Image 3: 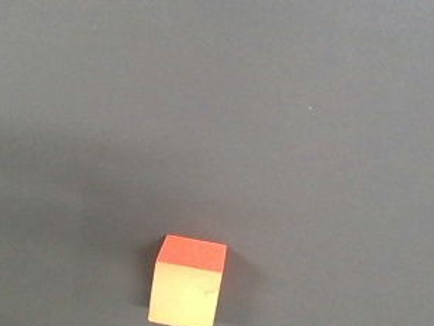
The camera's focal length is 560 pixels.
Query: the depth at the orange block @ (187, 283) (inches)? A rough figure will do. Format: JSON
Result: {"estimate_in": 19}
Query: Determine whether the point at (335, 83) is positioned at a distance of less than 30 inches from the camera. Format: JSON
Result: {"estimate": true}
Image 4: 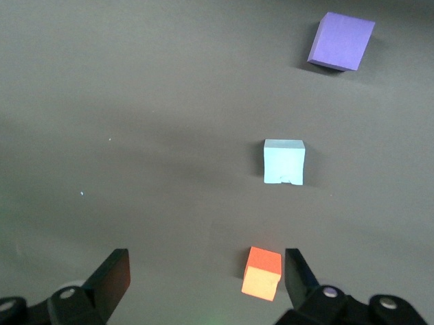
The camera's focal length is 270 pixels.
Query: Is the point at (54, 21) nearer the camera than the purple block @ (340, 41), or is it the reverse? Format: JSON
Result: {"estimate": "purple block @ (340, 41)"}
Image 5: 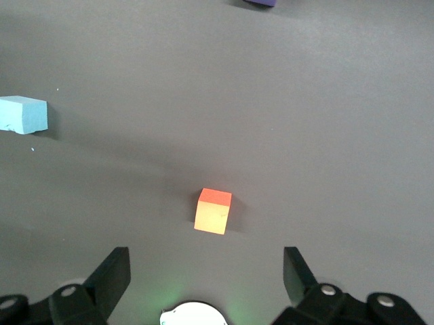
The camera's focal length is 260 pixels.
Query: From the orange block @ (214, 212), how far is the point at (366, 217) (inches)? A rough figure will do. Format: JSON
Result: {"estimate_in": 12}
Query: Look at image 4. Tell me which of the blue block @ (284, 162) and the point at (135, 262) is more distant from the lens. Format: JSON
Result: {"estimate": "point at (135, 262)"}
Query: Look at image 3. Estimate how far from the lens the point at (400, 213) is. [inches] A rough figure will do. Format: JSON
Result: {"estimate_in": 20}
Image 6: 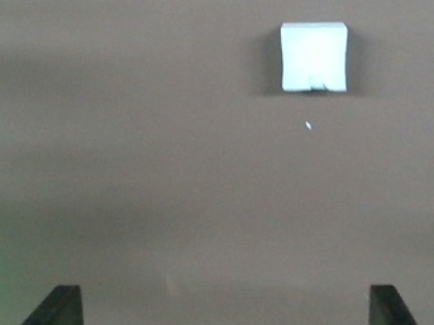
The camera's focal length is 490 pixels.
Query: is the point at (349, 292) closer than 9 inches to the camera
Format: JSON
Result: {"estimate": false}
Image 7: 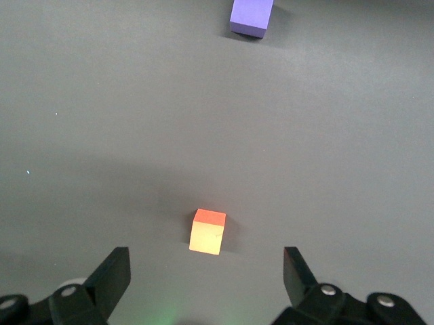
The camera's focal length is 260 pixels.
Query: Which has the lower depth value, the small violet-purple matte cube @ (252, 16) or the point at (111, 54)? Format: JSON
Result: {"estimate": "small violet-purple matte cube @ (252, 16)"}
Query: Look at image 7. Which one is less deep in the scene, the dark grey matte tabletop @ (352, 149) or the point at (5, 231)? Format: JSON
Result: {"estimate": "dark grey matte tabletop @ (352, 149)"}
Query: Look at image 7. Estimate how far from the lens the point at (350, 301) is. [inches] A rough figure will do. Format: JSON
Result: {"estimate_in": 4}
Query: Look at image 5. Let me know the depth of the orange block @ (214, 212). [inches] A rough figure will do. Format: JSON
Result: {"estimate_in": 19}
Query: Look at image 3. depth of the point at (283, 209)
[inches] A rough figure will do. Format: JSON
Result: {"estimate_in": 21}
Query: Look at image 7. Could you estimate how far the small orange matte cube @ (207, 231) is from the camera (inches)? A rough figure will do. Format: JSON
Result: {"estimate_in": 20}
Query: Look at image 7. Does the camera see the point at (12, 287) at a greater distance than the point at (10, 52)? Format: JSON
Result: {"estimate": true}
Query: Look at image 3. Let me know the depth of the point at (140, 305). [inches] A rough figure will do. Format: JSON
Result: {"estimate_in": 22}
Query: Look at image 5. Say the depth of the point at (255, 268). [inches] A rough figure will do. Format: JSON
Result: {"estimate_in": 23}
